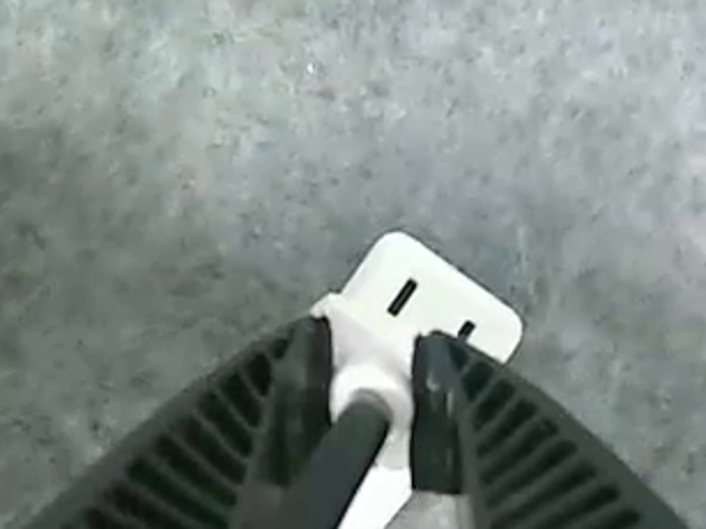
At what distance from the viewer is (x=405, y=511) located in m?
0.193

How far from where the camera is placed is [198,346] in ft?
0.629

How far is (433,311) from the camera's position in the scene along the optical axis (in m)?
0.169

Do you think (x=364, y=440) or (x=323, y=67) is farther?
(x=323, y=67)

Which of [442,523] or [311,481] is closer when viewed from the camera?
[311,481]

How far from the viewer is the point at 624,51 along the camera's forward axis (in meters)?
0.190

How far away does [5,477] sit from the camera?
0.631 ft

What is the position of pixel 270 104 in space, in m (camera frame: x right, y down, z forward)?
(-0.015, -0.029, 0.191)

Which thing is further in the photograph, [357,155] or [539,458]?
[357,155]

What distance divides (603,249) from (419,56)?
49 mm

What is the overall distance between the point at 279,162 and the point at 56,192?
4.0cm

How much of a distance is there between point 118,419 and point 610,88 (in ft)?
0.354

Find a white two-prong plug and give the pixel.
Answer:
(417, 297)

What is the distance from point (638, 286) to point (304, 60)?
7.4cm

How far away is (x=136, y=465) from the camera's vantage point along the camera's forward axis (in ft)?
0.338

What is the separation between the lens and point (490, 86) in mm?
190

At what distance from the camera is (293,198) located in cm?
19.1

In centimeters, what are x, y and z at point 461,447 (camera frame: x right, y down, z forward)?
(1.1, 1.9, 11.0)
